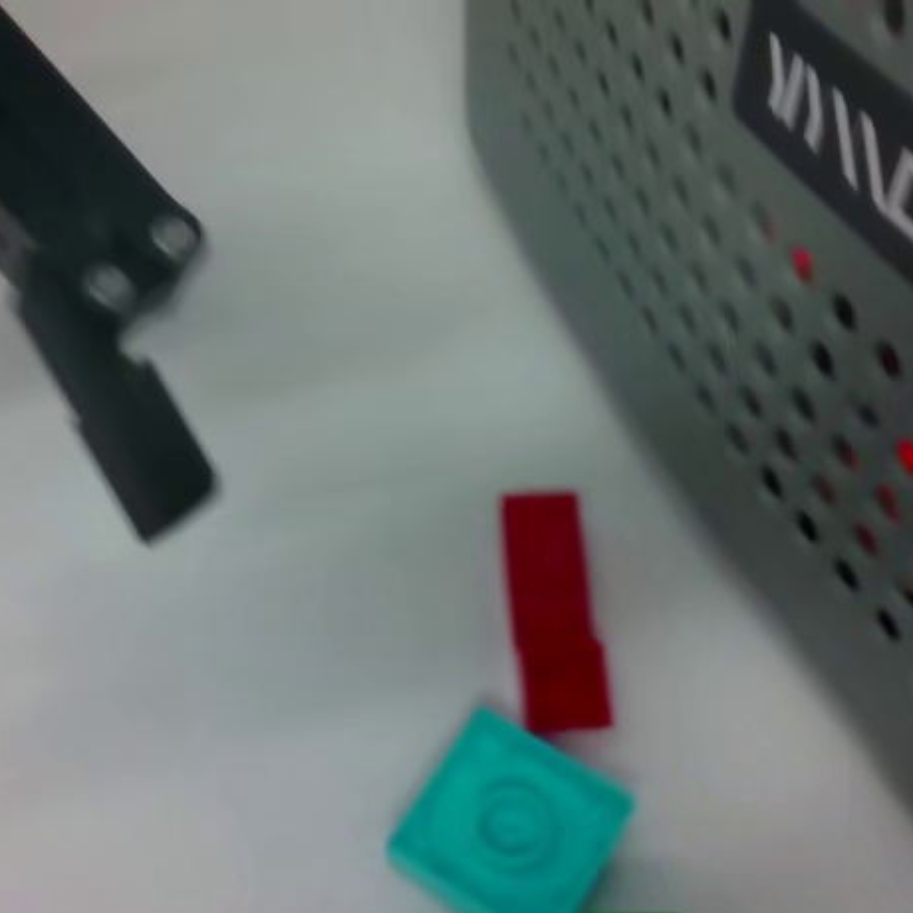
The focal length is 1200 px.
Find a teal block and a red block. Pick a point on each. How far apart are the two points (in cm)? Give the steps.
Teal block: pixel (515, 826), depth ≈ 20.8 cm
Red block: pixel (552, 606), depth ≈ 23.2 cm
Difference across the image ≈ 3.7 cm
Depth difference = 23.2 - 20.8 = 2.4 cm
Total distance = √(difference across the image² + depth difference²) = √(3.7² + 2.4²) = 4.4 cm
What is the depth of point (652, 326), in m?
0.236
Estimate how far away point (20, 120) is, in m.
0.160
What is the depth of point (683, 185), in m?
0.207
